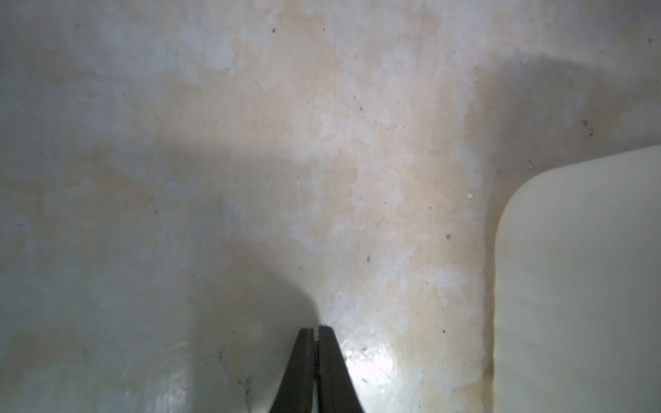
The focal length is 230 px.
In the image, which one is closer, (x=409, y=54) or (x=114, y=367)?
(x=114, y=367)

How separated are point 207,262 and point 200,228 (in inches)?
0.47

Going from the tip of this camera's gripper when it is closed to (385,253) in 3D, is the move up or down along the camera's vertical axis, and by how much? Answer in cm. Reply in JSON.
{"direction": "up", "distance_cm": 3.1}

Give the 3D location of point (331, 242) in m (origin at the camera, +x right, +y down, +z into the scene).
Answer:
(0.003, 0.014, 0.097)

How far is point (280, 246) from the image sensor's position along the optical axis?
0.301 ft

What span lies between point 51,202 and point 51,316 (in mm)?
35

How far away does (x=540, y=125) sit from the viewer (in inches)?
4.95

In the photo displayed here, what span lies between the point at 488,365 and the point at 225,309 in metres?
0.128

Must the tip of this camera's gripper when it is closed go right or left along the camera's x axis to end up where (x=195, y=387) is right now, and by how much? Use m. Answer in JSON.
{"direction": "left", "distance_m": 0.046}

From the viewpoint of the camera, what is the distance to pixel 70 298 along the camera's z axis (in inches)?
2.99

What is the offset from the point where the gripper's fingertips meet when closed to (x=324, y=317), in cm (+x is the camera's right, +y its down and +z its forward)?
(0.1, -0.8, 0.0)

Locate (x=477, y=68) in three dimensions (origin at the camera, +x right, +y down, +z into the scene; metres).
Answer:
(0.079, -0.066, 0.116)

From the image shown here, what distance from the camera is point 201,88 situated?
0.087 m

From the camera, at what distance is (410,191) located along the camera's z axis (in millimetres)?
106

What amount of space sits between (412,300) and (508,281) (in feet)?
0.150

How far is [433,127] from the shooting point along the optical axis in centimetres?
11.0

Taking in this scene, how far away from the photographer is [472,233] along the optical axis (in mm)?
113

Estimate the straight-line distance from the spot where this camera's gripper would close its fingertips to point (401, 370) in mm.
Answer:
40

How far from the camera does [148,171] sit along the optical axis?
0.082 meters

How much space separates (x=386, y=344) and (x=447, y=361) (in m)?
0.034

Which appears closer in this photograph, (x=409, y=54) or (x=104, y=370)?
(x=104, y=370)

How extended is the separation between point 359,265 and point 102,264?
0.093 metres

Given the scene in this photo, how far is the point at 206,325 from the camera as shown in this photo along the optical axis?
85mm

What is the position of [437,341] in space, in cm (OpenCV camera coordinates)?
(5.3, 5.9, 10.7)
